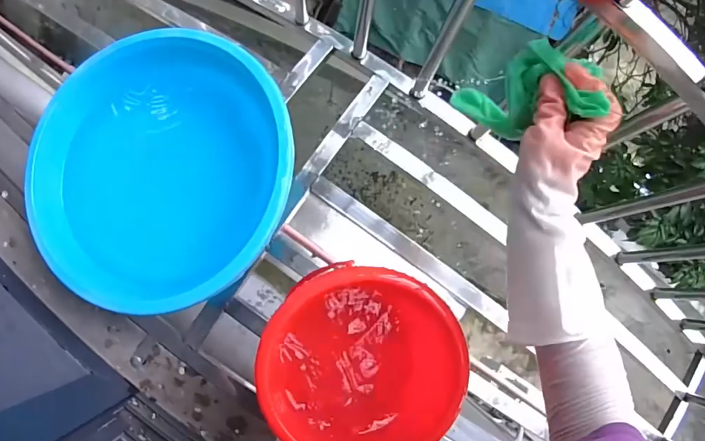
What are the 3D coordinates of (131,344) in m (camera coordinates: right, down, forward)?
(-0.300, 0.165, 0.528)

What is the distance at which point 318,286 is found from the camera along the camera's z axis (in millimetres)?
406

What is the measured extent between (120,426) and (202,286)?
24.8cm

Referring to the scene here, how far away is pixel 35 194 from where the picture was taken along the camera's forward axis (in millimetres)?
433

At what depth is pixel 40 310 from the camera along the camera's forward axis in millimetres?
486

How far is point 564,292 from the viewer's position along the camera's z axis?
30.4cm

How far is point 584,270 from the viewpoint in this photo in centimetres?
31.0

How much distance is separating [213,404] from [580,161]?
51.1 centimetres

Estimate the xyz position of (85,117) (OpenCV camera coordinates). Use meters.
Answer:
(-0.325, -0.132, 0.460)

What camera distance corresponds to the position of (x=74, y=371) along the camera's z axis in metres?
0.431

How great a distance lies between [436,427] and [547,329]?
153 millimetres

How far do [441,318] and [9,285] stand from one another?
553mm

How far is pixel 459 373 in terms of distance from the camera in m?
0.399

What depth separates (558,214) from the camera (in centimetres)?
31.2

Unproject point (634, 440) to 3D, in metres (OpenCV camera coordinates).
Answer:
(0.205, 0.152, 0.239)

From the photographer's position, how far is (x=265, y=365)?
0.385 meters

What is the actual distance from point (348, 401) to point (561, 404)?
0.783 feet
